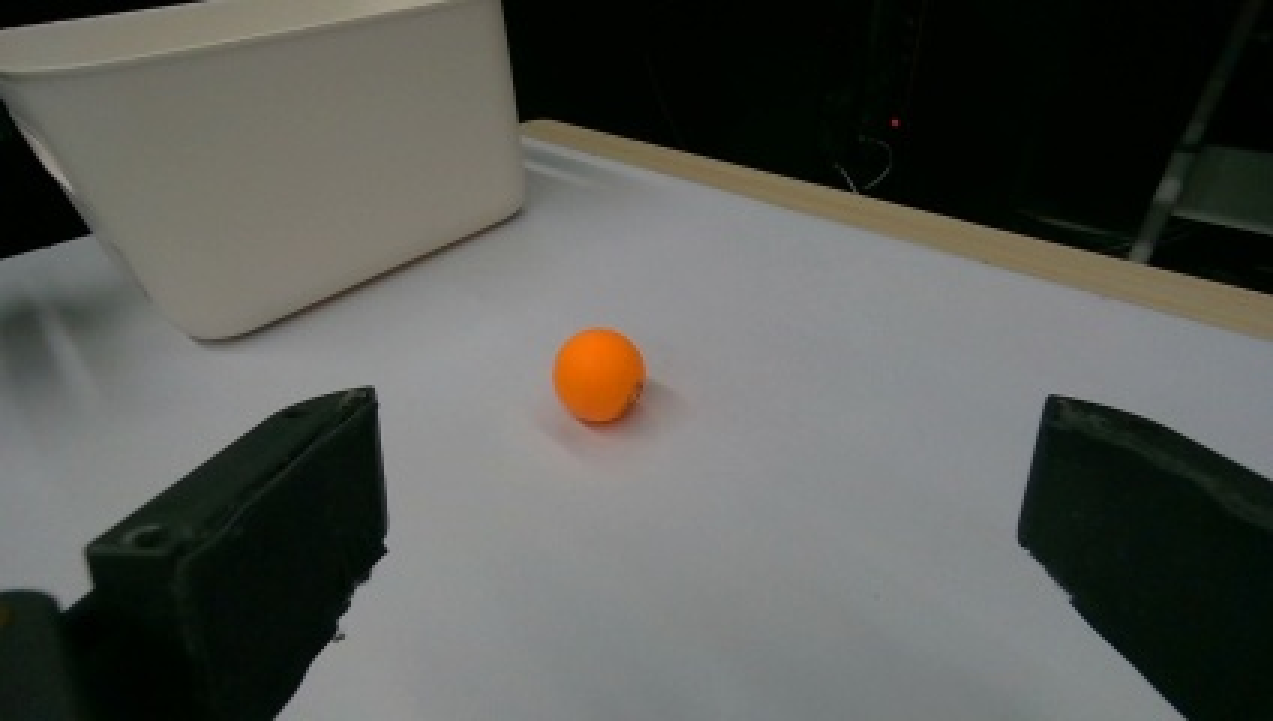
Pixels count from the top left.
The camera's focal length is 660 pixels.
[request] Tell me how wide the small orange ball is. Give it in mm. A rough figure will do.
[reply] ~38 mm.
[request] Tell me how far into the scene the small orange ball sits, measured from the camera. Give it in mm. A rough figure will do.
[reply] ~269 mm.
